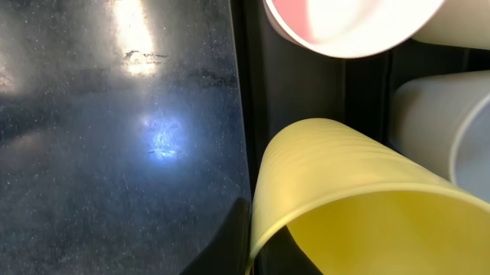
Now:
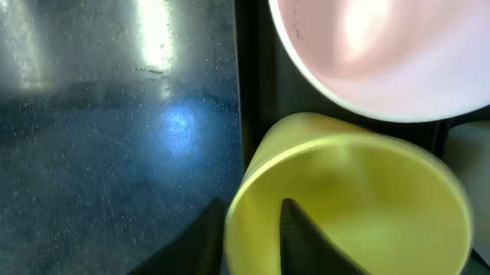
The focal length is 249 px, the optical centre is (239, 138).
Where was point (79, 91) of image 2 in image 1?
[94, 76]
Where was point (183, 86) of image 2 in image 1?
[185, 67]
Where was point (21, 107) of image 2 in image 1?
[41, 94]
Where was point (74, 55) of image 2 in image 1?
[89, 45]
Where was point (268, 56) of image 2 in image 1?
[254, 37]
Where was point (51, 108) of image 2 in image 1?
[69, 93]
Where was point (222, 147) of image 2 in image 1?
[221, 117]
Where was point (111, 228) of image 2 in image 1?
[126, 199]
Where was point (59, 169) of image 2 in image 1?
[77, 148]
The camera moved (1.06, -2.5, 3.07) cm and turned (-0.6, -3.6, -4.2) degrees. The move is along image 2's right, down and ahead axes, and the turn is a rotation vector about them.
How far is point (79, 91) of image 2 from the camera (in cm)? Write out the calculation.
Match in image 1: (94, 76)
Lens distortion: small
Corrected for the turn = (94, 76) rotated by (0.6, 3.6, 4.2) degrees = (119, 66)
Disparity in x = 119 - 79 = 40 px
Pixels from centre = 119 - 239 = -120 px
Depth = (focal length · move right - pixels from centre · move ahead) / disparity = (249 · 1.06 - (-120) · 3.07) / 40 = (263.94 - (-368.4)) / 40 = 632.34 / 40 = 15.8 cm
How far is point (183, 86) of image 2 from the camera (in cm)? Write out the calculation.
Match in image 1: (185, 67)
Lens distortion: small
Corrected for the turn = (185, 67) rotated by (0.6, 3.6, 4.2) degrees = (206, 62)
Disparity in y = 62 - 86 = -24 px
Pixels from centre = 62 - 138 = -76 px
Depth = (focal length · move down - pixels from centre · move ahead) / disparity = (249 · (-2.5) - (-76) · 3.07) / (-24) = (-622.5 - (-233.32)) / (-24) = -389.18 / (-24) = 16.2 cm
